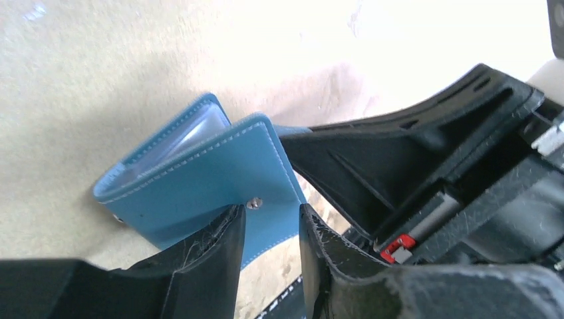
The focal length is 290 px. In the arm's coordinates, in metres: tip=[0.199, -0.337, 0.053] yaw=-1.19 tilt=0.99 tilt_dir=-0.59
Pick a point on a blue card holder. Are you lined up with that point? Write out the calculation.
Blue card holder: at (210, 165)
Going straight down, the gripper lands at: (271, 210)
Offset right in the image ~ -0.030 m
Offset up in the image ~ 0.032 m
Image right, in the arm's axes = (cos(yaw), sin(yaw)) = (cos(-1.19), sin(-1.19)) = (0.372, -0.928)
Image up, in the arm's axes = (-sin(yaw), cos(yaw)) = (0.928, 0.372)
Move = offset right * image right + offset up * image up = -0.030 * (0.372, -0.928) + 0.032 * (0.928, 0.372) = (0.019, 0.040) m
Target = tip + move = (0.199, -0.337) + (0.019, 0.040) = (0.218, -0.297) m
Length of the move = sqrt(0.019**2 + 0.040**2) = 0.044 m
Lined up (within 0.02 m)? 0.044 >= 0.02, so no
